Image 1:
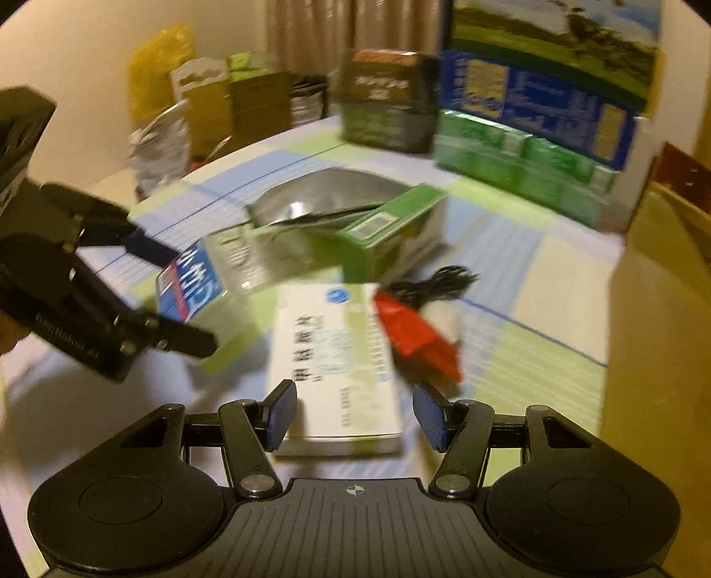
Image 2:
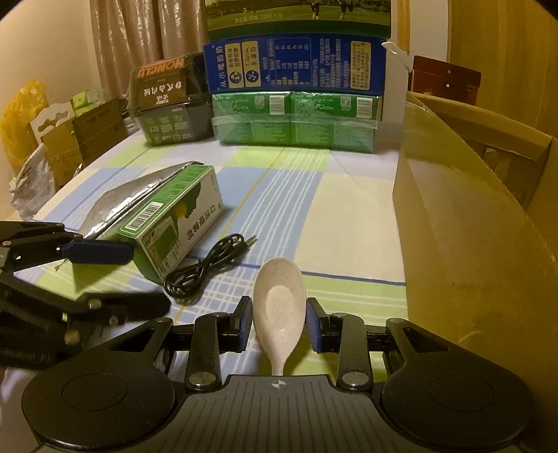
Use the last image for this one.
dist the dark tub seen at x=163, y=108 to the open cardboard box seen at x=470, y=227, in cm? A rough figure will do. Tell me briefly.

My estimate is 48 centimetres.

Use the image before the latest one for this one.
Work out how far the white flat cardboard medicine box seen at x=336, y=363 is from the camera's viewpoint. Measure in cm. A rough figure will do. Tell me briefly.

19 centimetres or so.

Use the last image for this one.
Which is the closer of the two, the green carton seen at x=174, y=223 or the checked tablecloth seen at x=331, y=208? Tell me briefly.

I'd say the green carton.

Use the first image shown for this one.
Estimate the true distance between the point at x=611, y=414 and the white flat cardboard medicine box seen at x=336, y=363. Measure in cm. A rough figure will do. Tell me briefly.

That's roughly 19 centimetres.

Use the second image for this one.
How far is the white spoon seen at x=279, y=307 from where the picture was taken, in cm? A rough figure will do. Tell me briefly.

14 centimetres from the camera.

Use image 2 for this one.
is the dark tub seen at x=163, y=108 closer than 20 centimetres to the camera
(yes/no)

No.

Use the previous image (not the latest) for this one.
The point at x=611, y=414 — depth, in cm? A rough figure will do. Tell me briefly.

17 centimetres or so.

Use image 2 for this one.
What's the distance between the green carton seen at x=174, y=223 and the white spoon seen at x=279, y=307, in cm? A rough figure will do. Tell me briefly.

It's about 13 centimetres.

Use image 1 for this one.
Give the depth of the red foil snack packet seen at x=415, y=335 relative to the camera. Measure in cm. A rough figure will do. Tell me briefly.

Somewhere near 19 centimetres.

